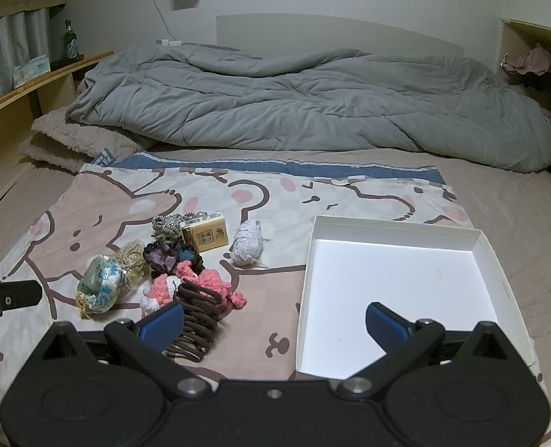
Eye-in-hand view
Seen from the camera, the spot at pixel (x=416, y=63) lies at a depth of 87.0 cm.
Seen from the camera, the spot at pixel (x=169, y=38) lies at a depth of 104.3 cm.
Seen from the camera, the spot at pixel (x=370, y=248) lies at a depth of 45.3 cm.
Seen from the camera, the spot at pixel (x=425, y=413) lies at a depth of 4.0 cm.
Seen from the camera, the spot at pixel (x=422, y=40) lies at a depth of 95.1 cm.
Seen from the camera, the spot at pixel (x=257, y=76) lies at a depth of 95.0 cm.
